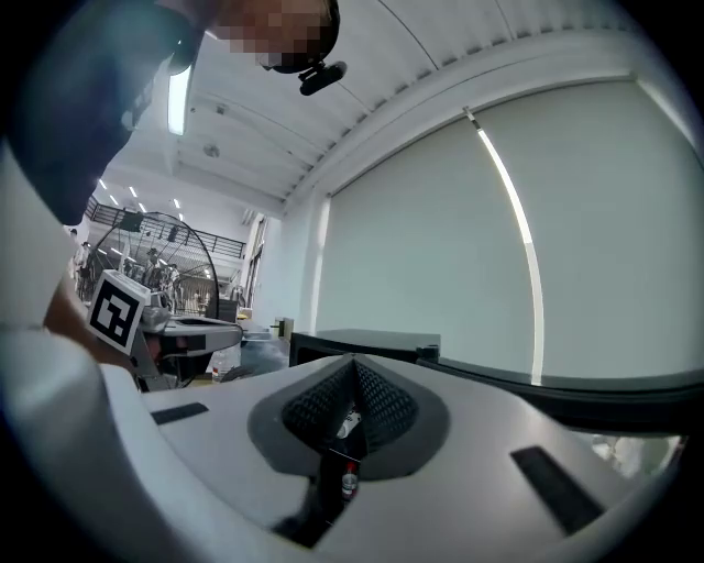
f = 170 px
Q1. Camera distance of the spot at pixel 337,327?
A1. 1.58 metres

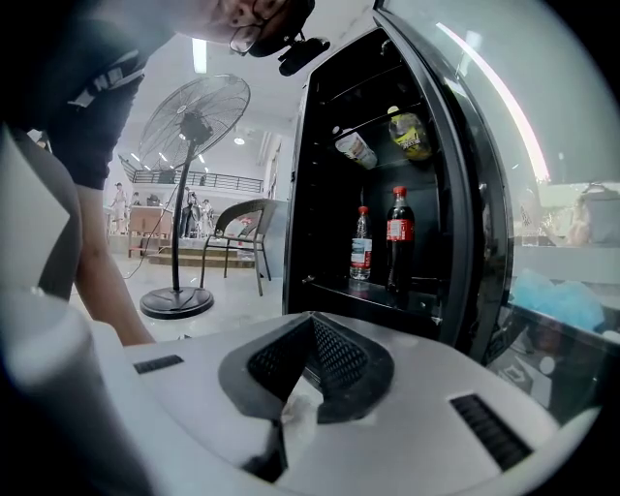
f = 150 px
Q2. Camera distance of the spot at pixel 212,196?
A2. 6.74 metres

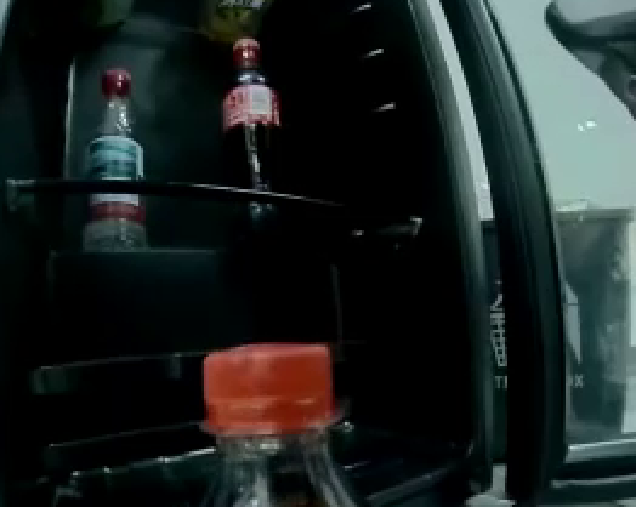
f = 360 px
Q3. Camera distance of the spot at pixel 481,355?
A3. 0.29 metres

